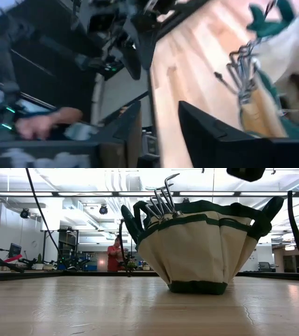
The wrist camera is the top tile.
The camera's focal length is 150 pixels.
how to center the jaws on the bag at pixel (x=276, y=57)? left or right, up or down, how much
Round it.
14 cm right, then 2 cm up
I want to know how far the bag at pixel (x=276, y=57) is from the camera. Round it.
Around 18 cm
